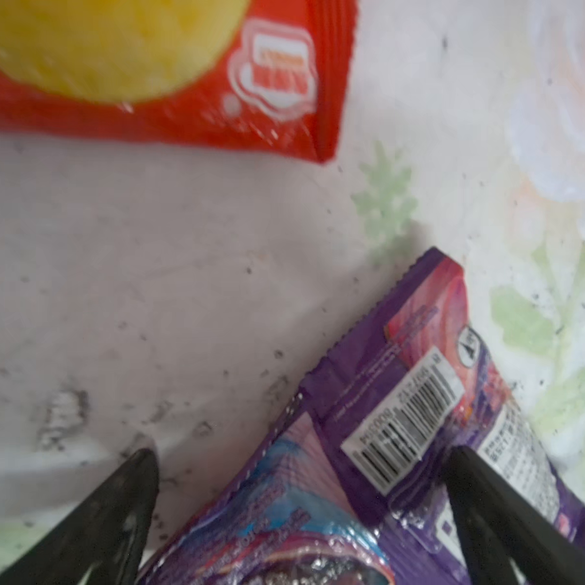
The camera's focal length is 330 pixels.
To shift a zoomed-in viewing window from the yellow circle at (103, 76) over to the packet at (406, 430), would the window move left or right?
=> right
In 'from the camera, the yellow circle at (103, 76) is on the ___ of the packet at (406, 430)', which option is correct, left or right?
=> left
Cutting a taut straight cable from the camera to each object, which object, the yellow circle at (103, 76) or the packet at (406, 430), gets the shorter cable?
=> the yellow circle
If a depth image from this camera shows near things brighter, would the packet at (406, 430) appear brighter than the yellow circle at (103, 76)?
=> no
